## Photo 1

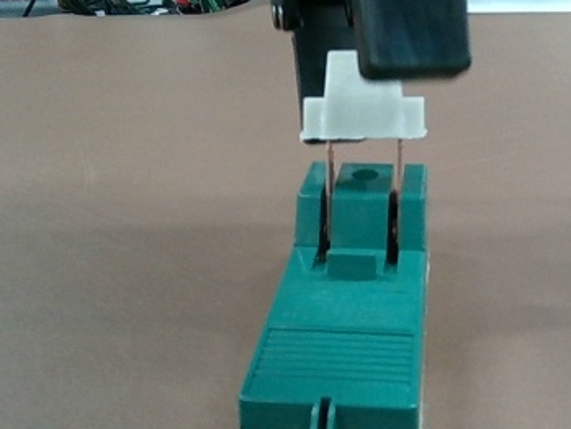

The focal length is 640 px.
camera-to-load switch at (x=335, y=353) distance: 0.160 metres
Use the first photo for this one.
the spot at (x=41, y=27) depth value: 0.725 metres
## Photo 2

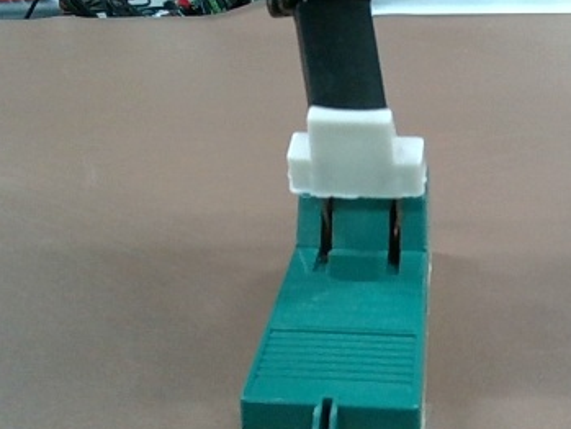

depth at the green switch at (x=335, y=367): 0.155 metres
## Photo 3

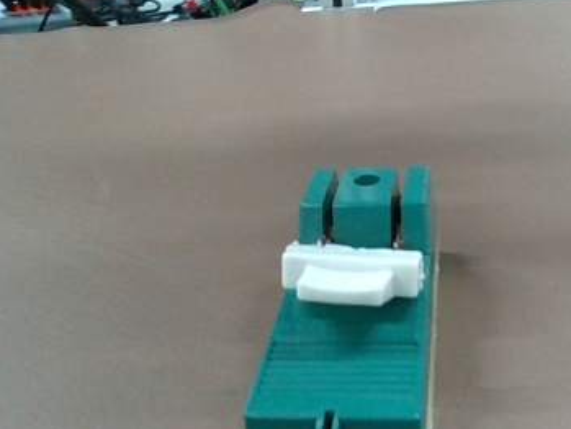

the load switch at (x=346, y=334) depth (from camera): 0.169 metres
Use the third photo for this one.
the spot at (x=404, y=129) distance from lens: 0.378 metres
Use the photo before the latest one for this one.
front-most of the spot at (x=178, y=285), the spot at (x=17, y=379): the spot at (x=17, y=379)
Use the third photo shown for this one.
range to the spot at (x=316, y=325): 0.176 metres
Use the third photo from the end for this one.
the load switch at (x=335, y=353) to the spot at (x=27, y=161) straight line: 0.276 metres
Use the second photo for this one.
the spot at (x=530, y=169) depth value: 0.321 metres
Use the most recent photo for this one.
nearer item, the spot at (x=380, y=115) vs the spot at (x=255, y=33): the spot at (x=380, y=115)
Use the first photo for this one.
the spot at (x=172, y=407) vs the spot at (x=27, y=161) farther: the spot at (x=27, y=161)
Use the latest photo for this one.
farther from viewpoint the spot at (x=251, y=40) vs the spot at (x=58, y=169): the spot at (x=251, y=40)
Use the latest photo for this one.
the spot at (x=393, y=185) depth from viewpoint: 0.209 metres
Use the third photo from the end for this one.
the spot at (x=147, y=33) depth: 0.668 metres
